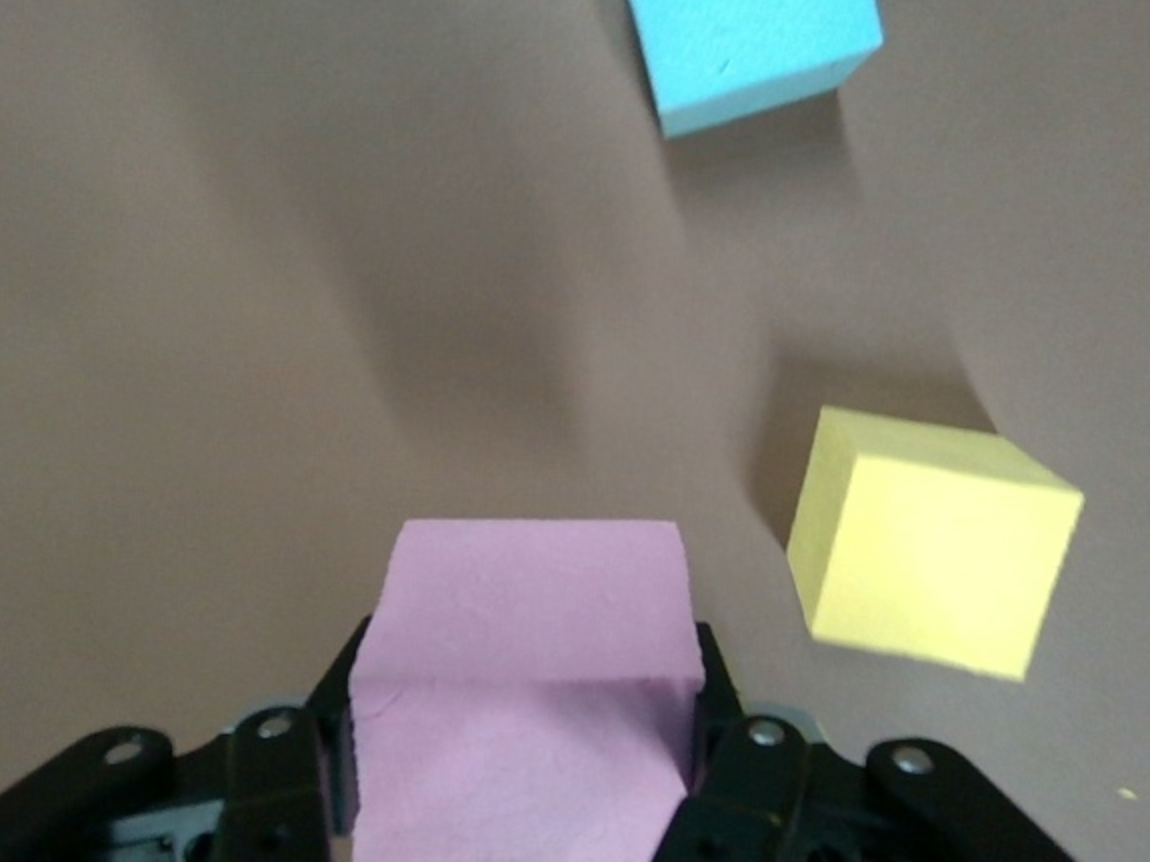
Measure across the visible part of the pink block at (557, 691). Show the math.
Actual span ≈ 5.4 cm
Edges: (353, 691), (697, 691)
Span in the image = 697 − 353 = 344 px
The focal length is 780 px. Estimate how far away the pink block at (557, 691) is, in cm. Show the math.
Distance from the camera = focal length × actual span ÷ span in the image = 780 × 5.4 ÷ 344 = 12.2 cm
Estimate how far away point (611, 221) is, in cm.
27.2
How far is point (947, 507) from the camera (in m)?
0.219
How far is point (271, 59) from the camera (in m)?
0.275
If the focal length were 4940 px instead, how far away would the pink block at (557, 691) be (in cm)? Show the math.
Distance from the camera = focal length × actual span ÷ span in the image = 4940 × 5.4 ÷ 344 = 77.5 cm
